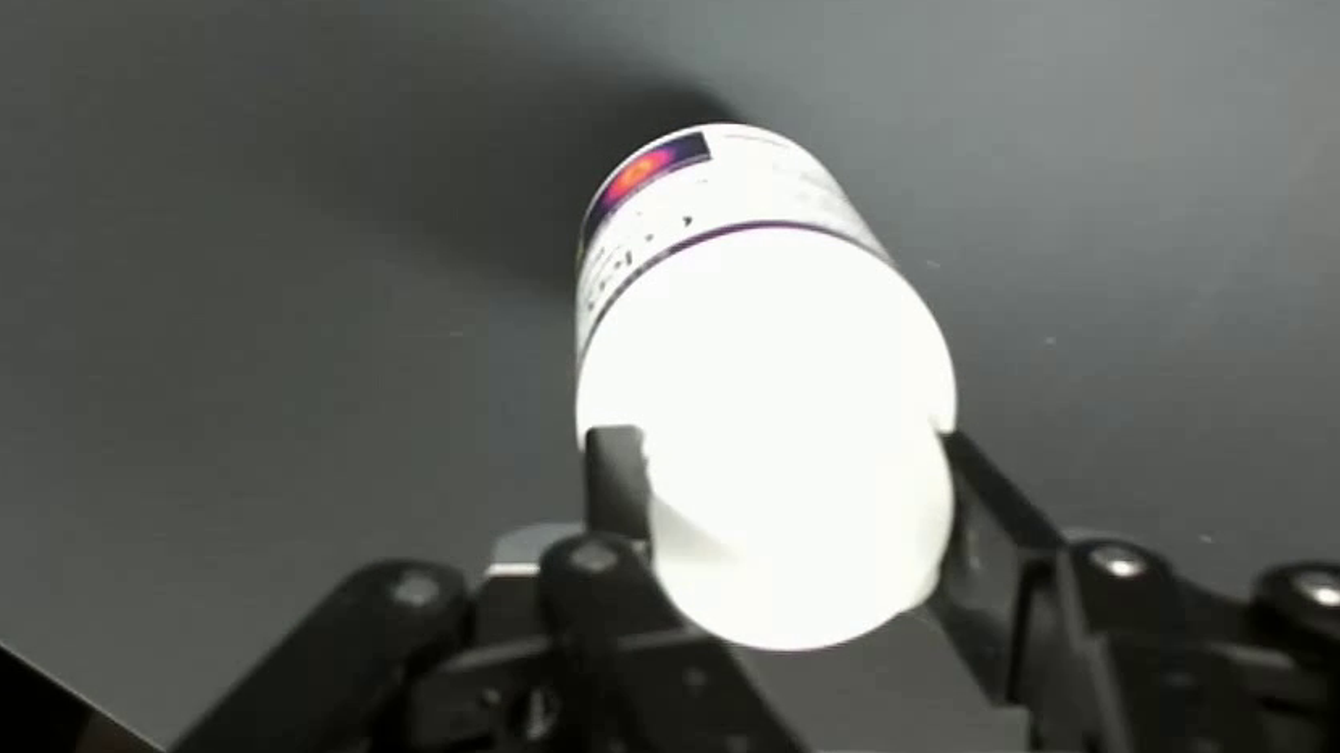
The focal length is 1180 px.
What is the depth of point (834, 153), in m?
0.263
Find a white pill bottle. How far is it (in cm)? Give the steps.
Pixel: (763, 344)
Edges: (646, 448), (921, 300)
Span in the image = √((921 − 646)² + (448 − 300)²) = 312 px
Real span ≈ 4.5 cm
Distance = focal length × real span / span in the image = 1180 × 4.5 / 312 = 17.0 cm
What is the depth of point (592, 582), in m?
0.120
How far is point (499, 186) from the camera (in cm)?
26.4
